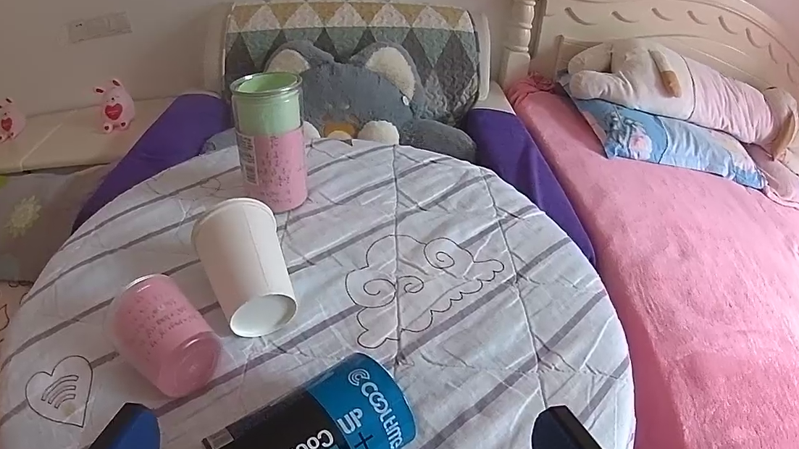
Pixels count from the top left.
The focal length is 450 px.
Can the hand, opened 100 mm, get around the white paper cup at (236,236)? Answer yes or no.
yes
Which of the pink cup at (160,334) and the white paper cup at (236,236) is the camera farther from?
It would be the white paper cup.
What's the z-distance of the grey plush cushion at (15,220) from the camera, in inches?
That's 37.6 in.
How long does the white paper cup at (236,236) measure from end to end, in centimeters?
I'd guess 10.9 cm.
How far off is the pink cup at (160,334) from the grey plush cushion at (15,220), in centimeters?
The distance is about 104.2 cm.
